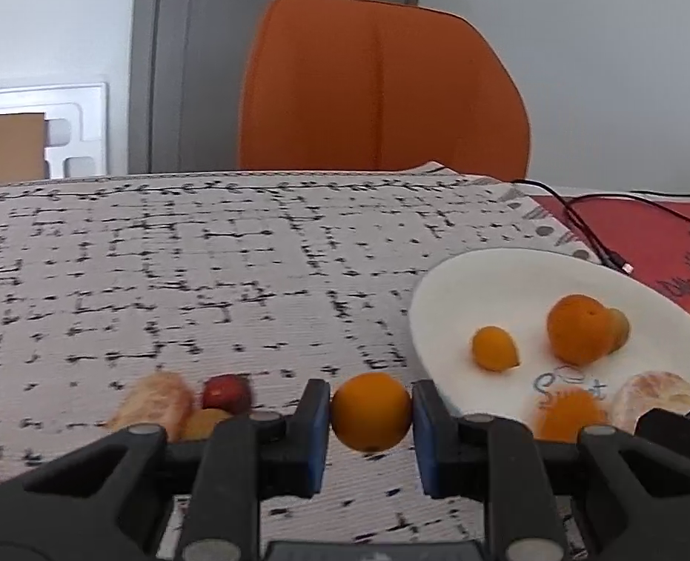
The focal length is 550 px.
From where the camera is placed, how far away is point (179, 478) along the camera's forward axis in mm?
91

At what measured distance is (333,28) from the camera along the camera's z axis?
2.335 ft

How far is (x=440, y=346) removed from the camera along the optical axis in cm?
27.7

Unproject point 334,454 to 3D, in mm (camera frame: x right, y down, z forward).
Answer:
(-5, 78, 240)

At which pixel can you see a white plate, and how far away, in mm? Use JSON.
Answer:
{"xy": [497, 278], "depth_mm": 337}

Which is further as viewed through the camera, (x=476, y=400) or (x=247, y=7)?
(x=247, y=7)

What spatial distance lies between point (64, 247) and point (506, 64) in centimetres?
121.9

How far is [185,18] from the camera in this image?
1.42 m

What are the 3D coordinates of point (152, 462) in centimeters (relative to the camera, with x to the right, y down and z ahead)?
(-3.3, 3.1, 8.6)

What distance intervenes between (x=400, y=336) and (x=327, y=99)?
19.16 inches

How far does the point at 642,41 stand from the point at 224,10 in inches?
45.02

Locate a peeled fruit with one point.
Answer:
[650, 400]

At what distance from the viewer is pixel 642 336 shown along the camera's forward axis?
32.0 cm

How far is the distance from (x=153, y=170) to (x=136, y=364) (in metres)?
1.52

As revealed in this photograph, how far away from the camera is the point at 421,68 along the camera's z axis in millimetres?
793

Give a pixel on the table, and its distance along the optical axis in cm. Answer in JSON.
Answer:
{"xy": [82, 286], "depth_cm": 30.9}

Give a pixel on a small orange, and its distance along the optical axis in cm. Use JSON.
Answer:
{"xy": [371, 410], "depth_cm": 13.1}

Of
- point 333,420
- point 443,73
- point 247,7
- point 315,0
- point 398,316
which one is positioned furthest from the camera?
point 247,7

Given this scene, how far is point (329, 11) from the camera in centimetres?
71.4

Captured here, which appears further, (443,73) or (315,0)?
(443,73)

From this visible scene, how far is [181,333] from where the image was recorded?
0.29 meters
